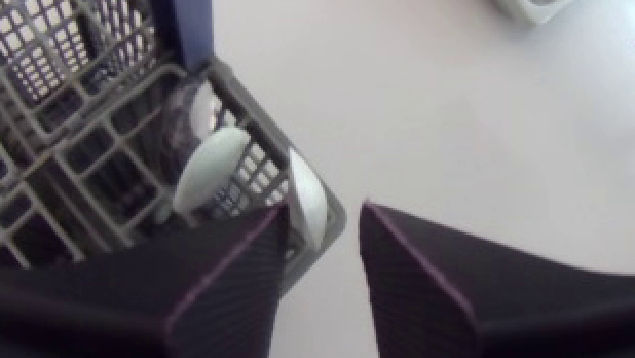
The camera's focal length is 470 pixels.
Prompt: Can you tell if pixel (85, 13) is more than 3 inches away from the camera?
Response: yes

Prompt: What's the z-distance of pixel (566, 190) from the camera (inches)?
Response: approx. 12.2 inches

Prompt: distance camera pixel (335, 282)
In inches, please.
Response: approx. 10.0 inches

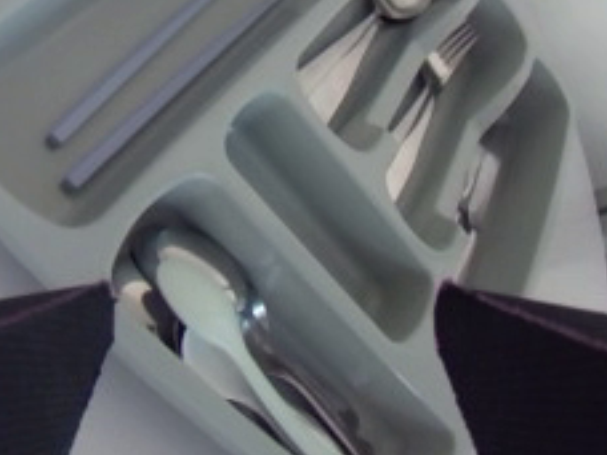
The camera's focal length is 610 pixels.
Prompt: Can you tell if pixel (523, 424) is more than 2 inches away from the camera?
Response: yes

Prompt: What's the z-distance of pixel (504, 83) from the camera (inches)?
Response: approx. 15.2 inches

Prompt: distance camera pixel (169, 78)
In inches, please.
Response: approx. 10.2 inches

